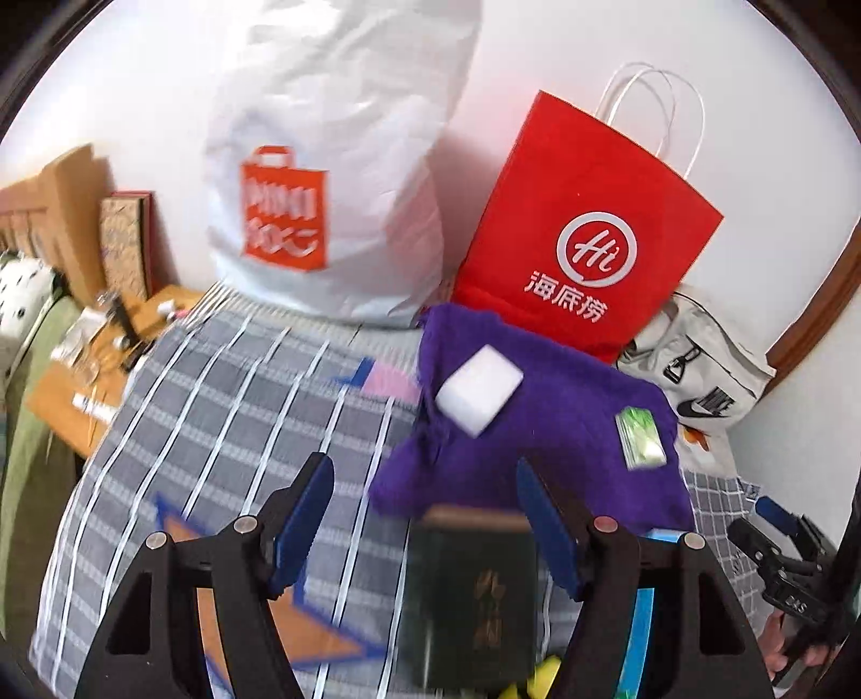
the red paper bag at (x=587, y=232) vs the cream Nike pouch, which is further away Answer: cream Nike pouch
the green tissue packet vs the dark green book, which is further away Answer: green tissue packet
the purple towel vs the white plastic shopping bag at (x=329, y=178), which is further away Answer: purple towel
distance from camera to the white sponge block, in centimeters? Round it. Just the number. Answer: 28
